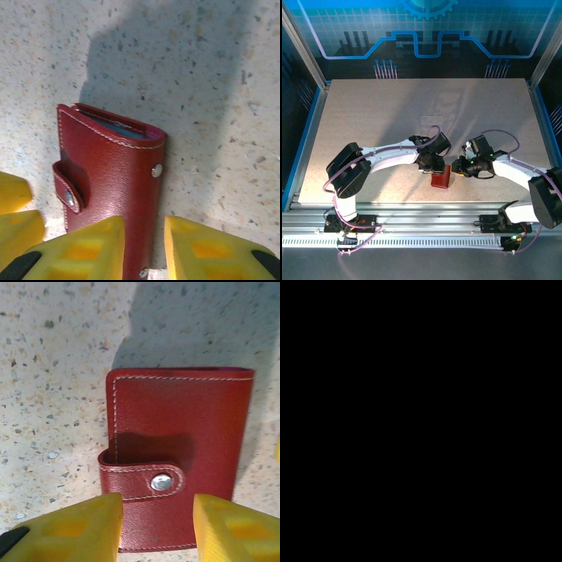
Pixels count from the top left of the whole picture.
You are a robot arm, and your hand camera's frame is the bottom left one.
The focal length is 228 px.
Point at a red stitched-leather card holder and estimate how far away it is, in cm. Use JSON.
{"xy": [178, 439], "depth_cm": 10.9}
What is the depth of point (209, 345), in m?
0.118
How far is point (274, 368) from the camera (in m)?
0.133
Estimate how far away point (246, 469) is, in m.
0.157
